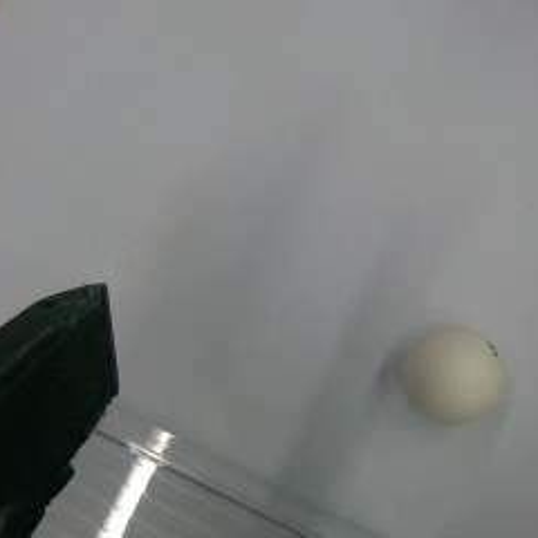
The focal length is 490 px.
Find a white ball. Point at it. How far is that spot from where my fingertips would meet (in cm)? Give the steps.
Where the fingertips would meet: pixel (350, 301), depth ≈ 11.4 cm
White ball: pixel (453, 364), depth ≈ 18.9 cm
Ahead = object depth - fingertip depth = 18.9 - 11.4 = 7.5 cm
Right of the fingertips ≈ 4.7 cm
Down from the fingertips ≈ 2.9 cm
Straight-line distance = √(ahead² + right² + down²) = √(7.5² + 4.7² + 2.9²) = 9.3 cm
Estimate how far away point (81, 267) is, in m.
0.263
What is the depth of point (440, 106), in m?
0.263
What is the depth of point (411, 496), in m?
0.212
